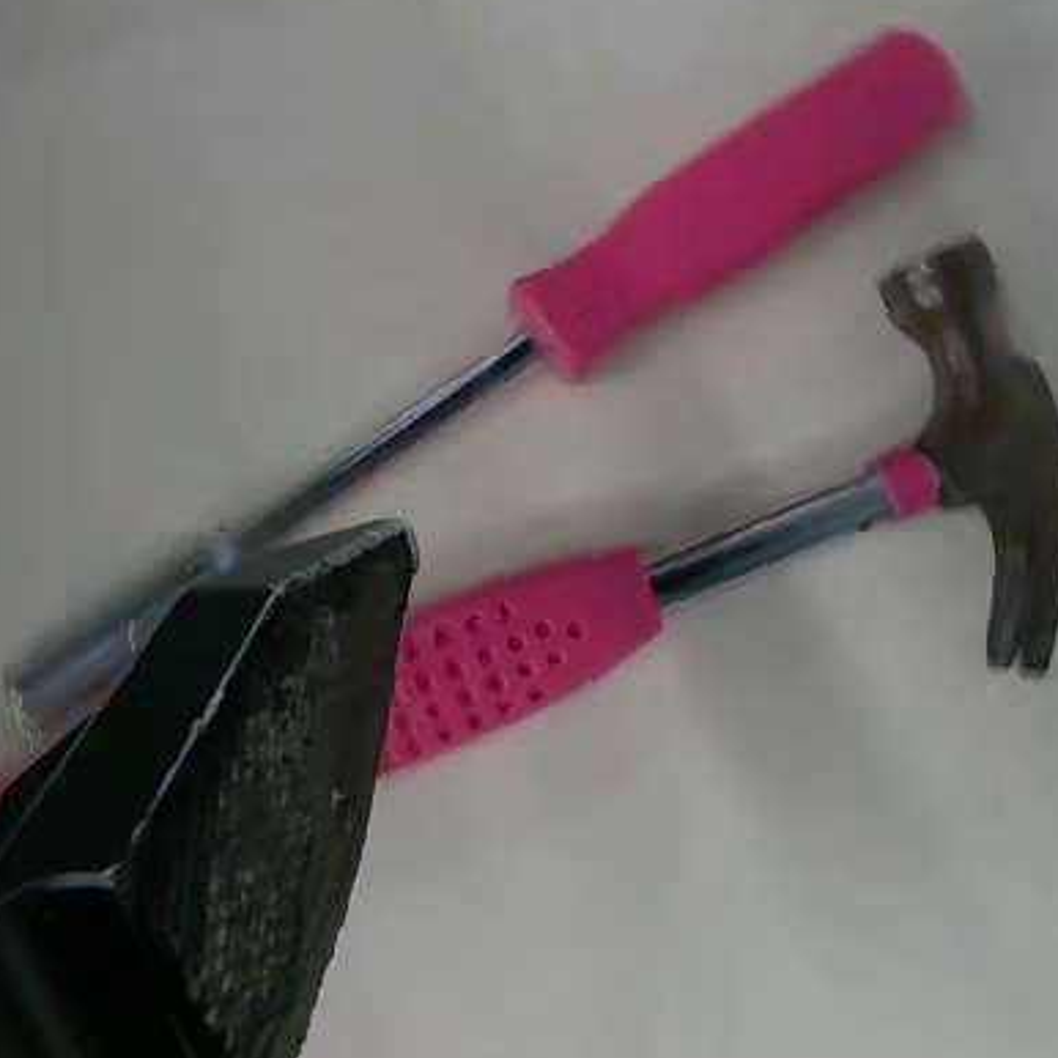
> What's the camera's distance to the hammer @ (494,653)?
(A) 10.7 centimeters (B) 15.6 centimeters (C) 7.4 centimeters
(B)
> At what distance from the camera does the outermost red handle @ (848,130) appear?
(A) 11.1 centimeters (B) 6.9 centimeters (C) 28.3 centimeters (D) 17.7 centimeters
(D)
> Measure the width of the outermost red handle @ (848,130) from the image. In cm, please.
1.9 centimeters.
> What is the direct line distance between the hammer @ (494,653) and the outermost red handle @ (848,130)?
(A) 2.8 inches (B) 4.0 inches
(B)
